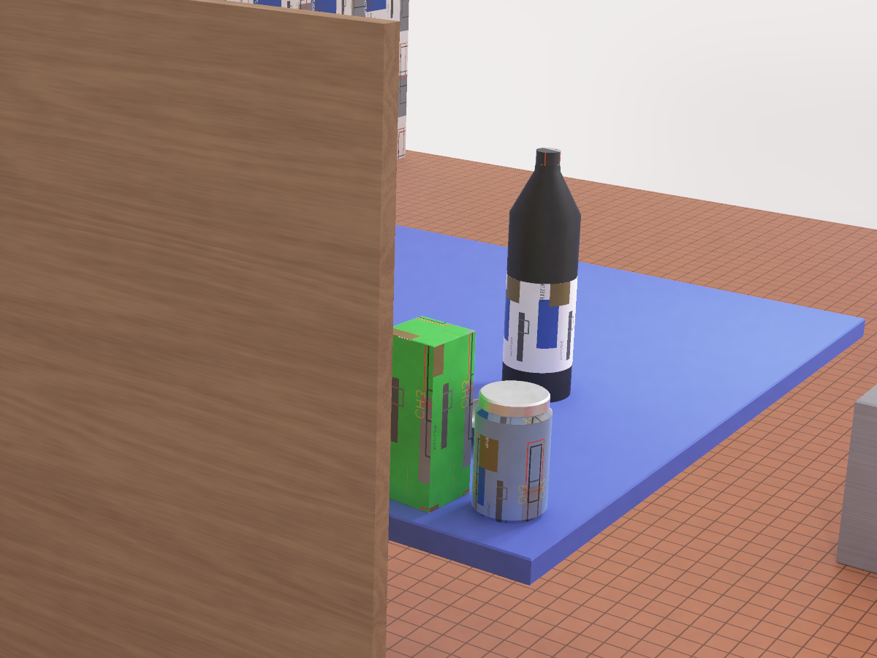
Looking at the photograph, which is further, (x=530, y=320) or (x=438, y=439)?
(x=530, y=320)

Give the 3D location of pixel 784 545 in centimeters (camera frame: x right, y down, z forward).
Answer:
(76.5, 47.7, 353.1)

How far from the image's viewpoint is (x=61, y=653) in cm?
156.9

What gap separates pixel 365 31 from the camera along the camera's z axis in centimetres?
118.3

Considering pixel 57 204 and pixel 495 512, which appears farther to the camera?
pixel 495 512

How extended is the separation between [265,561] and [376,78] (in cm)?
44.3

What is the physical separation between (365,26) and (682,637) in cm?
217.6

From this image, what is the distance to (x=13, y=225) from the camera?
145.1cm

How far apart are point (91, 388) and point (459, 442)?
420mm

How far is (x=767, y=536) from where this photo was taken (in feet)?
11.714

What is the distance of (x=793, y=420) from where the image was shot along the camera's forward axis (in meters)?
4.250

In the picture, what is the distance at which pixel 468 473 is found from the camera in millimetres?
1717

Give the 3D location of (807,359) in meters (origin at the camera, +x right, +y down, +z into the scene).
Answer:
(0.504, 0.041, 2.181)

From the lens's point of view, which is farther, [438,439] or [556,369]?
[556,369]

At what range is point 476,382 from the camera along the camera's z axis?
2056 millimetres

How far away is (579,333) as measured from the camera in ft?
7.400

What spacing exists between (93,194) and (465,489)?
21.70 inches
